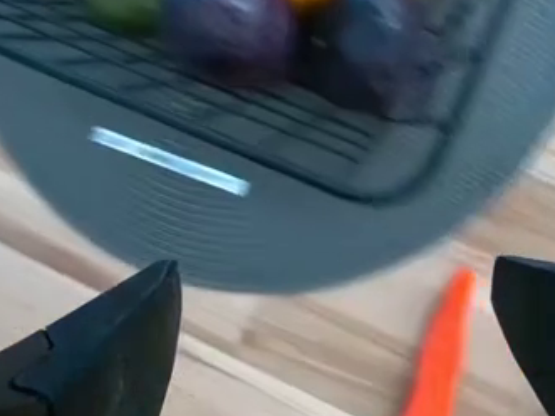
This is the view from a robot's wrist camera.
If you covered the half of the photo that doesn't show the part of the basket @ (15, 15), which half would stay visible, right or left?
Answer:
left
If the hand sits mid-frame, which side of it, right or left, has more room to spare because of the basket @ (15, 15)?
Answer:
right
